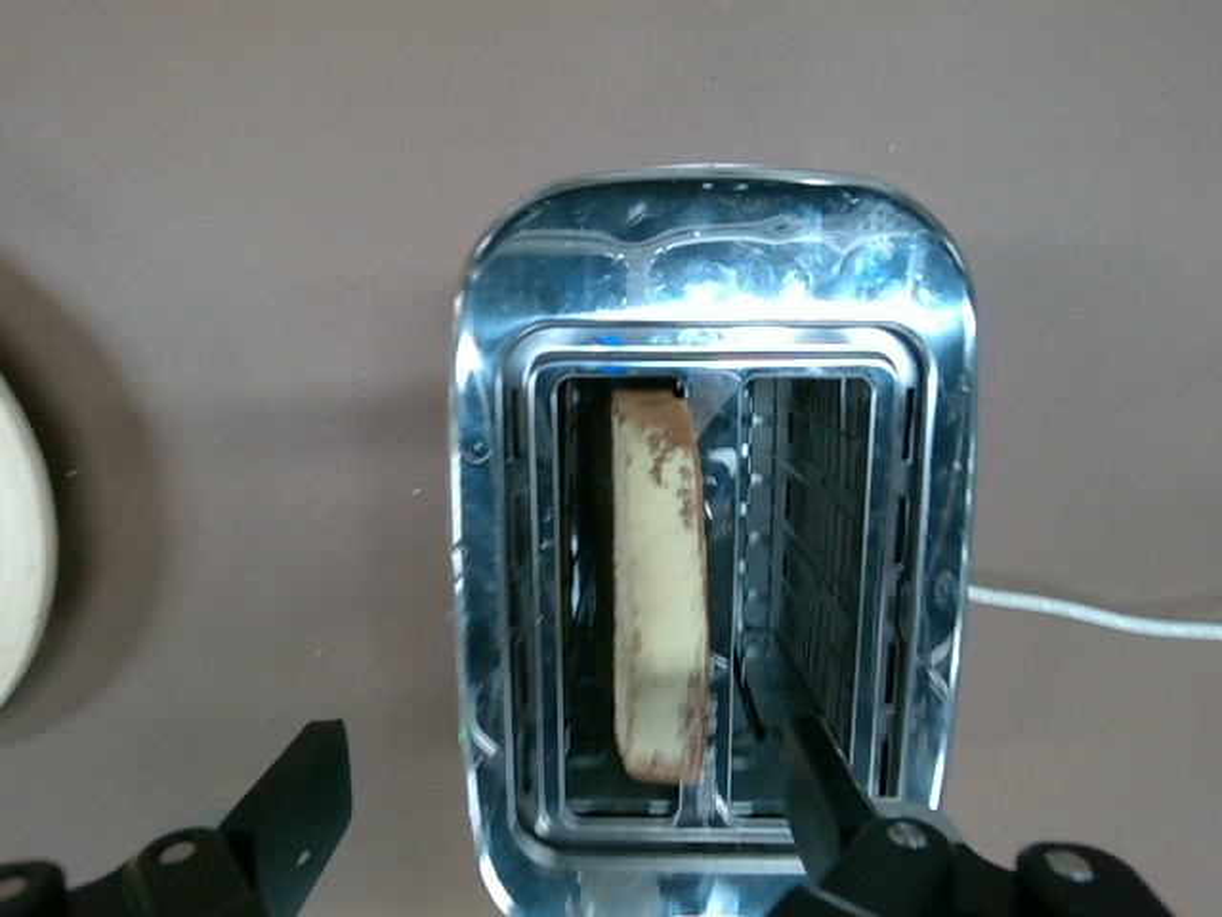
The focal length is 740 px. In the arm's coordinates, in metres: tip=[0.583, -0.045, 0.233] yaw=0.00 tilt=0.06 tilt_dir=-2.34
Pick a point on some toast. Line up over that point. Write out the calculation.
Toast: at (659, 574)
Going straight down, the gripper lands at: (590, 606)
Gap right in the image ≈ 0.021 m
Gap up in the image ≈ 0.030 m
Image right, in the arm's axes = (cos(yaw), sin(yaw)) = (cos(0.00), sin(0.00)) = (1.000, 0.000)
Image up, in the arm's axes = (-sin(yaw), cos(yaw)) = (0.000, 1.000)
Move = gap right × image right + gap up × image up = 0.021 × (1.000, 0.000) + 0.030 × (0.000, 1.000) = (0.021, 0.030) m
New position = tip + move = (0.583, -0.045) + (0.021, 0.030) = (0.604, -0.015) m
Distance to move = √(0.021² + 0.030²) = 0.037 m
Already lined up (within 0.02 m)? 0.037 ≥ 0.02, so no
